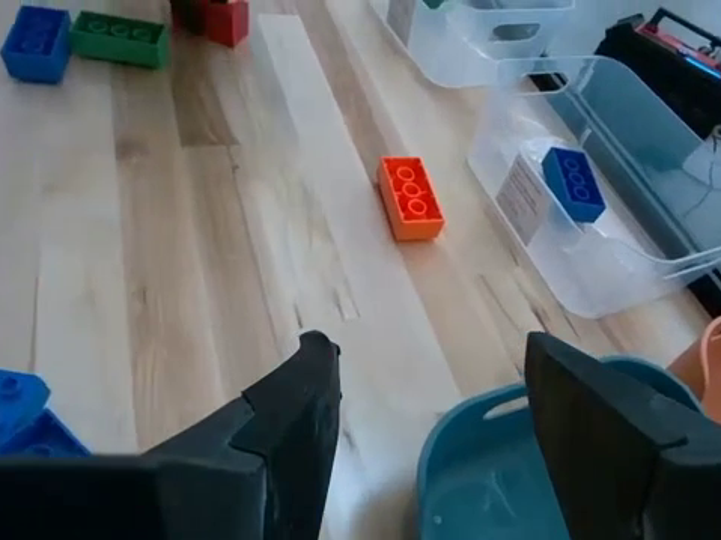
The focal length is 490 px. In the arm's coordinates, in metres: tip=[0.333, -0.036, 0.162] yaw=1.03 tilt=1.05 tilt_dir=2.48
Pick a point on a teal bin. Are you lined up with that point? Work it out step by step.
Teal bin: pixel (527, 467)
Going straight down, the gripper lands at: (339, 525)
Error right in the picture ≈ 0.102 m
Error up in the picture ≈ 0.033 m
Picture right, in the arm's axes = (cos(yaw), sin(yaw)) = (cos(1.03), sin(1.03)) = (0.515, 0.857)
Picture up, in the arm's axes = (-sin(yaw), cos(yaw)) = (-0.857, 0.515)
Move = error right × picture right + error up × picture up = 0.102 × (0.515, 0.857) + 0.033 × (-0.857, 0.515) = (0.024, 0.104) m
New position = tip + move = (0.333, -0.036) + (0.024, 0.104) = (0.357, 0.068) m
Distance to move = √(0.024² + 0.104²) = 0.107 m
Lined up (within 0.02 m)? 0.107 ≥ 0.02, so no
